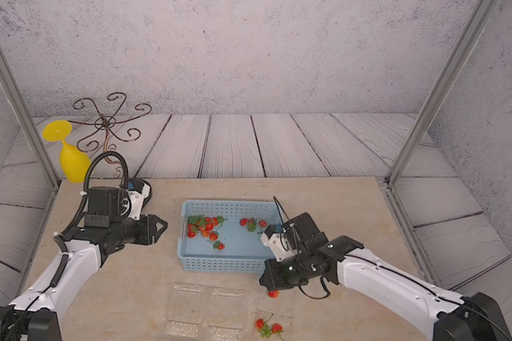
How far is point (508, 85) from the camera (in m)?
0.795
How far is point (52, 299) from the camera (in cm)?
48.5
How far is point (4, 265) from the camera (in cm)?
96.6
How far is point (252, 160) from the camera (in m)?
1.210
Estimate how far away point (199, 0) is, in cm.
84.4
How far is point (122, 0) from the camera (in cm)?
84.1
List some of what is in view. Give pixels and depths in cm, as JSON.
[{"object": "yellow plastic wine glass", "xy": [72, 160], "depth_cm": 95.4}, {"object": "bronze wire glass rack", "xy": [107, 123], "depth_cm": 93.9}]
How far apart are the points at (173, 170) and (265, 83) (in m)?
0.422
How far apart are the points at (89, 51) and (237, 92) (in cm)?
41.6
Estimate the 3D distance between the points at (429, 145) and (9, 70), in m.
1.218
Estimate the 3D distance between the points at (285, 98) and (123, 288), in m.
0.713
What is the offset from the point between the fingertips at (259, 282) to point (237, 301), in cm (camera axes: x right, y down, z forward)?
-4.7, 6.6, 7.6
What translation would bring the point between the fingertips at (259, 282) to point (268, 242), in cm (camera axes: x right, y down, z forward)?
1.3, -10.3, -4.2
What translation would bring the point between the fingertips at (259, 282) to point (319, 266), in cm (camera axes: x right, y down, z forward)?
6.9, -8.0, -23.6
